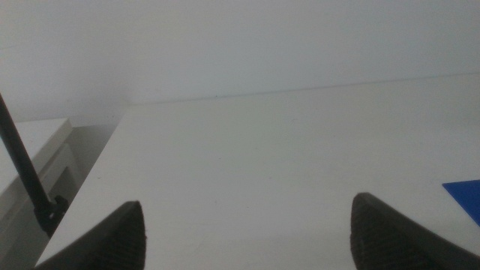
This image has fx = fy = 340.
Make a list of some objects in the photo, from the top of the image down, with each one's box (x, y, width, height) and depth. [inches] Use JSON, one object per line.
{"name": "black metal pole", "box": [0, 94, 68, 143], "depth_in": 17.4}
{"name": "blue flat sheet", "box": [442, 180, 38, 46], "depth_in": 13.6}

